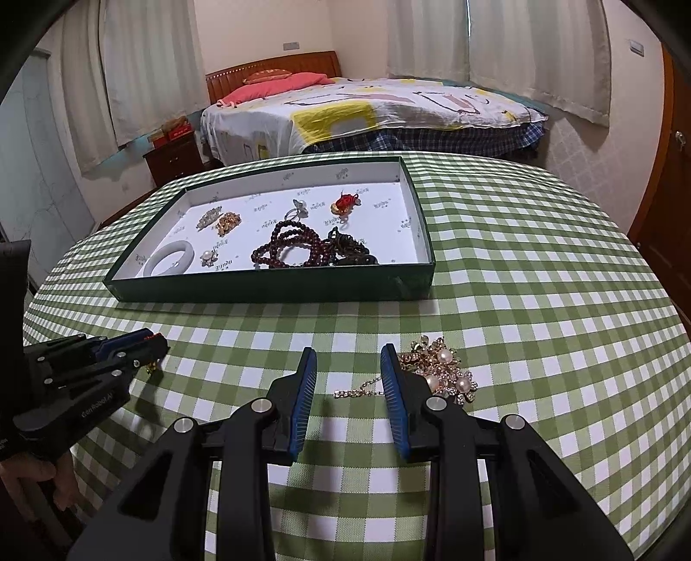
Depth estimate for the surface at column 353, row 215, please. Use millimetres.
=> 276mm
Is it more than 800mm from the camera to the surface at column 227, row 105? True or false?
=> True
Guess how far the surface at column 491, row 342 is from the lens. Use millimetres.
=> 158mm
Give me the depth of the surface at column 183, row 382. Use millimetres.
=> 156mm
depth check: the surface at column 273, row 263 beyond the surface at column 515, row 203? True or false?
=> False
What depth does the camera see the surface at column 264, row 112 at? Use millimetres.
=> 589mm
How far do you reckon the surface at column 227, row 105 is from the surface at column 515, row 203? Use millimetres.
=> 2141mm
